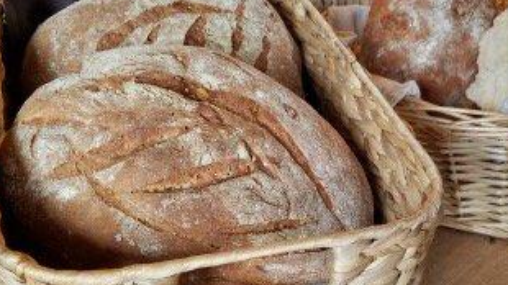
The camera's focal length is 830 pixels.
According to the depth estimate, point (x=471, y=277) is 72 centimetres from the camera.
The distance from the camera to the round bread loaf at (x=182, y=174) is 57 centimetres.
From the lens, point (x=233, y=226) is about 57 centimetres away.
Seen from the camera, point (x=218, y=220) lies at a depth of 57 centimetres.
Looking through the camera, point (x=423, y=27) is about 86 centimetres away.
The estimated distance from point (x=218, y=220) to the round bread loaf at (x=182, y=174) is 4 centimetres.
